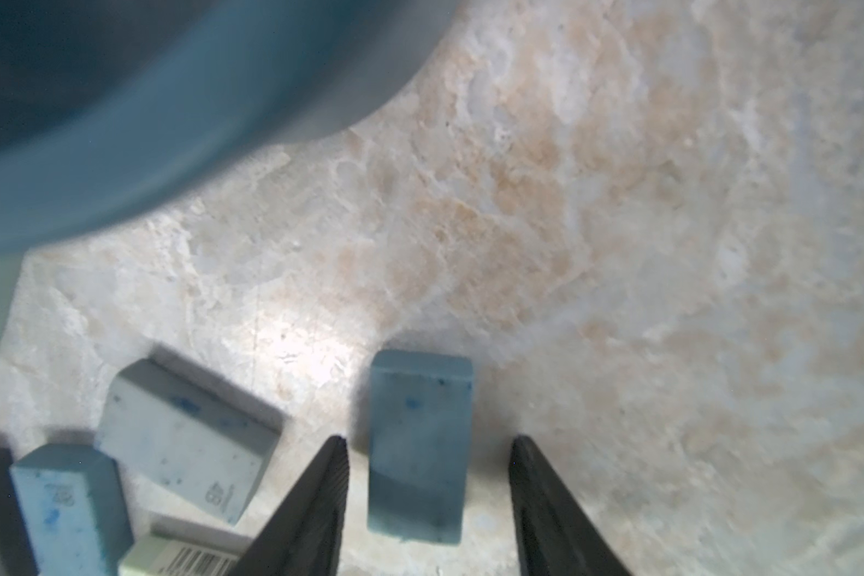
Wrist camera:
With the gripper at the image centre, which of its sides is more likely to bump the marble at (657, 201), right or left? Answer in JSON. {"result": "right"}
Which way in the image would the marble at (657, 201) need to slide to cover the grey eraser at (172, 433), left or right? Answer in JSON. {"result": "left"}
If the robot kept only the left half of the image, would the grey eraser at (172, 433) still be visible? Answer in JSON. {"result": "yes"}
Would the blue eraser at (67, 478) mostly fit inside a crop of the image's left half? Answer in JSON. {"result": "yes"}
